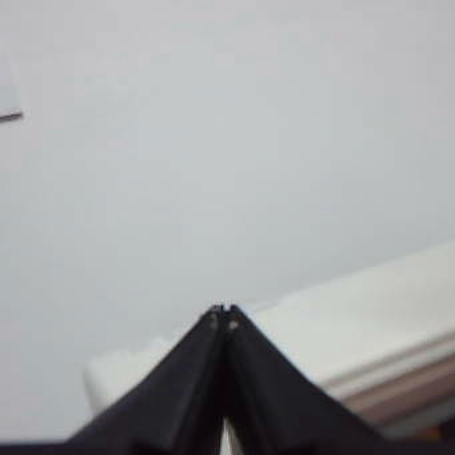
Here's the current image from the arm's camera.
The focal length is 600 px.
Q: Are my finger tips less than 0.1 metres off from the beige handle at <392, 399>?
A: nope
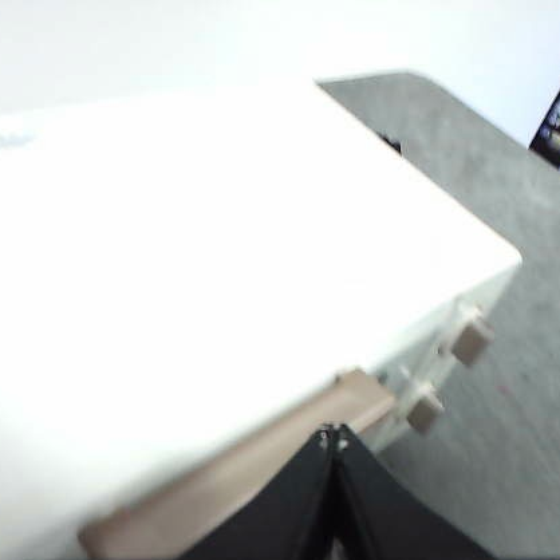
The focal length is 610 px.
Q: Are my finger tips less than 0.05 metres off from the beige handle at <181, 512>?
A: nope
